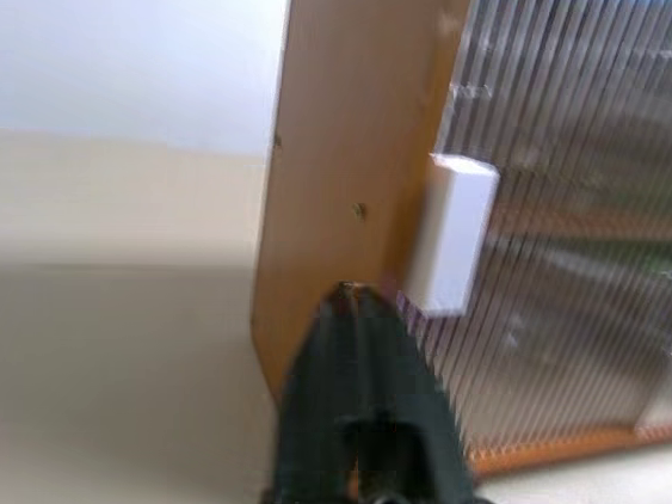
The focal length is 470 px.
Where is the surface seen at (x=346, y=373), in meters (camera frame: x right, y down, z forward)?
(0.002, 0.020, 0.076)

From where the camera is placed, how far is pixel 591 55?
15.8cm

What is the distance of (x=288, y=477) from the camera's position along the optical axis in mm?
64

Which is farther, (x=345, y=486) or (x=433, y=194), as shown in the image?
(x=433, y=194)

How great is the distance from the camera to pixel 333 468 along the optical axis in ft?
0.213

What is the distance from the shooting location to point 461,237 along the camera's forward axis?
0.147m

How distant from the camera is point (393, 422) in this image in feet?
0.234

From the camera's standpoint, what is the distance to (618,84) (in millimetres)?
166

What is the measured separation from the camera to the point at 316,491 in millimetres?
61

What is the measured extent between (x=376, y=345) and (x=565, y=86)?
0.127m

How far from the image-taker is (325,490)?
6.2 centimetres

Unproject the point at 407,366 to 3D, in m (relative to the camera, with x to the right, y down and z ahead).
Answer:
(0.012, 0.019, 0.079)

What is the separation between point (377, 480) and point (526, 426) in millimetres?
180

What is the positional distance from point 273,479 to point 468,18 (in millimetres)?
129

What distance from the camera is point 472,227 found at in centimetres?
14.7

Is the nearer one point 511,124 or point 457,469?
point 457,469

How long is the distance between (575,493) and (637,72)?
0.197 meters

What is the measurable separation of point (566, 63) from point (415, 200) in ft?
0.226

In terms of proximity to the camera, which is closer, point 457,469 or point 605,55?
point 457,469

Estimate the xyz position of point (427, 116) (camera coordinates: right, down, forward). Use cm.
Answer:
(2.6, -3.9, 13.7)
